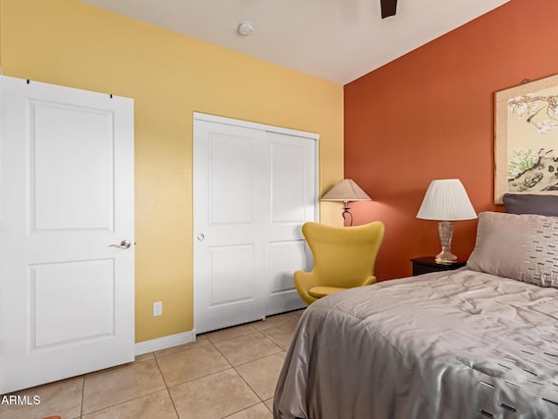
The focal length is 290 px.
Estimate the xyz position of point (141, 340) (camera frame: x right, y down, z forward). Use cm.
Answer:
(-112, 107, 243)

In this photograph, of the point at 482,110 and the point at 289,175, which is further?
the point at 289,175

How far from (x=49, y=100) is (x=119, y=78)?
559mm

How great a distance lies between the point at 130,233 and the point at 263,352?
4.61ft

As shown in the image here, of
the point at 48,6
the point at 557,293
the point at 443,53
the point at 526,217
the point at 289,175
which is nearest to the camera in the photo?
the point at 557,293

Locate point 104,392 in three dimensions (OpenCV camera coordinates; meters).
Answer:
(-1.10, 1.16, 1.88)

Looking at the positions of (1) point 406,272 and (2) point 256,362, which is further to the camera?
(1) point 406,272

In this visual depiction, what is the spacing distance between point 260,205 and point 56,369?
2.03 meters

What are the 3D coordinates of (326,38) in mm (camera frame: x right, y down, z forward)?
(434, -1568, 2695)

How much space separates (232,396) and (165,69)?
2583 mm

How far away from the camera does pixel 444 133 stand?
263cm

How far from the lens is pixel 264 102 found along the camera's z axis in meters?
3.11

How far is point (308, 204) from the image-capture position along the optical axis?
3467 mm

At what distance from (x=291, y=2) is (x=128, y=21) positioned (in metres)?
1.33

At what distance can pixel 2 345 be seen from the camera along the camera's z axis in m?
1.87

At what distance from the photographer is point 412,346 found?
2.97 ft

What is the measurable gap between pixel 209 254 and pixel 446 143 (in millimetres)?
2397

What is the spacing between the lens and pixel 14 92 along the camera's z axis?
1897mm

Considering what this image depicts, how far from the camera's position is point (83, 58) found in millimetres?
2239

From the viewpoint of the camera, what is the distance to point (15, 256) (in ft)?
6.21

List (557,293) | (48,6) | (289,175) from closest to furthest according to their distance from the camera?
(557,293) < (48,6) < (289,175)

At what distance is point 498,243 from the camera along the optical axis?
68.2 inches
